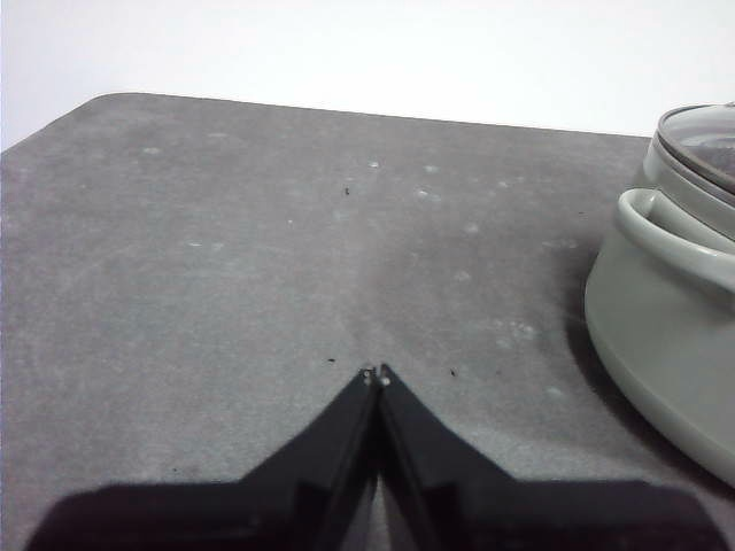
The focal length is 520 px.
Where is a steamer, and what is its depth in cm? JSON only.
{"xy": [666, 332], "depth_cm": 24.7}
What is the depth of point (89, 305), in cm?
33.0
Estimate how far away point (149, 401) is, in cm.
27.2
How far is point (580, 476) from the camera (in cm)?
25.8
